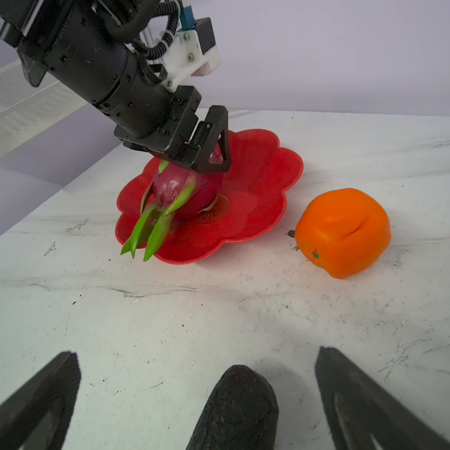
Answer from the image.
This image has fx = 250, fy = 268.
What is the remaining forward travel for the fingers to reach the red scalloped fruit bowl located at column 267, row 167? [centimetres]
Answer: 28.3
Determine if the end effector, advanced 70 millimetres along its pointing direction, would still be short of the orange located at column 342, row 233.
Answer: Yep.
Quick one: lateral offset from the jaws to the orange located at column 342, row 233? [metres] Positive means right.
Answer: 0.126
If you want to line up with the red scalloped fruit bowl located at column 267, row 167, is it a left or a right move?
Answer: right
